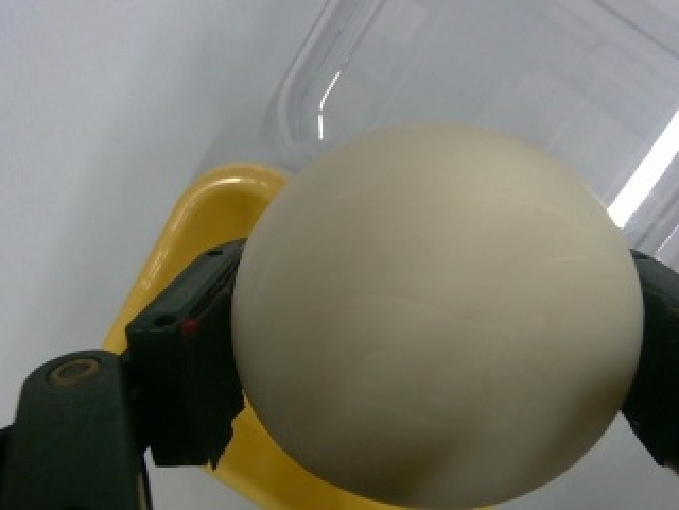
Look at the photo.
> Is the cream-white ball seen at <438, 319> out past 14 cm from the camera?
no
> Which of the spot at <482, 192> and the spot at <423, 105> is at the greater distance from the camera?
spot at <423, 105>
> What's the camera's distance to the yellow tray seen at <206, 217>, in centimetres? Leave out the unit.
14.3
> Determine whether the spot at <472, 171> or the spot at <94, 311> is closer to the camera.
spot at <472, 171>
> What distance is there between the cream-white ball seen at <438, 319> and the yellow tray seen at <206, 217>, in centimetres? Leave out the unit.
9.6
